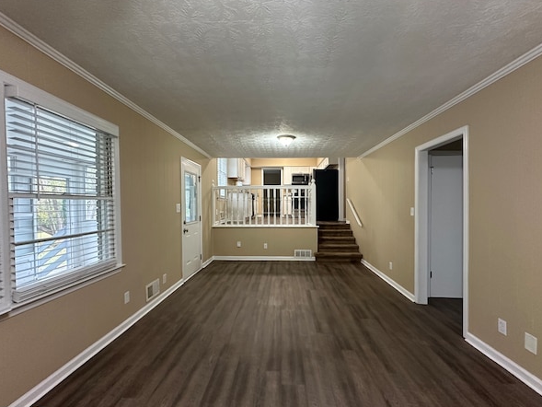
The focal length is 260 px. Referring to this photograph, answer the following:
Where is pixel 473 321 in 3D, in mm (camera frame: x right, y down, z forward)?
(1936, 1132, 2477)

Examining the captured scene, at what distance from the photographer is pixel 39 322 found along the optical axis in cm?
182

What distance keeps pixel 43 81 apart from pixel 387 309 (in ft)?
13.1

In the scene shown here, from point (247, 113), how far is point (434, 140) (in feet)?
7.32

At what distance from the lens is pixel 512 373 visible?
2008 millimetres

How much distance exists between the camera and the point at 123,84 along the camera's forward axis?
2.45 meters

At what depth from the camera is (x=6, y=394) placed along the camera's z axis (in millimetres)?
1600

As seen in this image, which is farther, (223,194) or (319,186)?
(319,186)

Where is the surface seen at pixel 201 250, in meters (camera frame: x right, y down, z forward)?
(-1.42, 0.97, 5.48)

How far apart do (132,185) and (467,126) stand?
3505mm

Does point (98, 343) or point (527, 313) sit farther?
point (98, 343)

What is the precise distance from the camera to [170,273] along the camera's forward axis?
3938 mm

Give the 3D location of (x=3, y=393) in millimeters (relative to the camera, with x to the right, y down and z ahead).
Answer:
(-1592, 1132, 1581)

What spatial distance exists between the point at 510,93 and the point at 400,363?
2.36m

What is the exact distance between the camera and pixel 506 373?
2020 millimetres

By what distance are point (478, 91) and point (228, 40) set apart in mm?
2282

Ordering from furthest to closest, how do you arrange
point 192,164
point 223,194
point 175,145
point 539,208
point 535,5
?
1. point 223,194
2. point 192,164
3. point 175,145
4. point 539,208
5. point 535,5

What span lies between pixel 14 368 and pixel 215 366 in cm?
128

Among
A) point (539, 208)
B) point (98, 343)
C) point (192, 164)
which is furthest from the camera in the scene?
point (192, 164)

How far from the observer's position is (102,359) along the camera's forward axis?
2240 mm

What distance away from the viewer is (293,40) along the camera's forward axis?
1.79 metres

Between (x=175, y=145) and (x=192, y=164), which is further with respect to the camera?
(x=192, y=164)

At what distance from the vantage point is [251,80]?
7.69 ft
